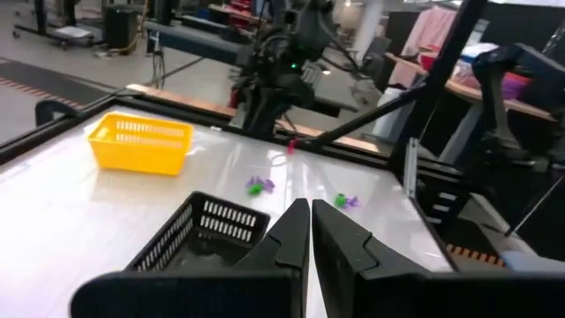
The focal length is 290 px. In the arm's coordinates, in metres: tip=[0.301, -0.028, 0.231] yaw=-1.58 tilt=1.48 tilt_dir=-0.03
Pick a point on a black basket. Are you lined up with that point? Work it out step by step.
Black basket: at (214, 229)
Going straight down, the gripper lands: below the picture
Offset right in the picture ~ -0.055 m
Offset up in the picture ~ 0.231 m
Picture right, in the arm's axes = (cos(yaw), sin(yaw)) = (cos(-1.58), sin(-1.58)) = (-0.009, -1.000)
Picture up, in the arm's axes = (-sin(yaw), cos(yaw)) = (1.000, -0.009)
Move = offset right * picture right + offset up * picture up = -0.055 * (-0.009, -1.000) + 0.231 * (1.000, -0.009) = (0.231, 0.053) m
Target = tip + move = (0.301, -0.028) + (0.231, 0.053) = (0.532, 0.025) m
Distance to move = sqrt(0.231**2 + 0.053**2) = 0.237 m
Lined up (within 0.02 m)? 0.237 >= 0.02, so no
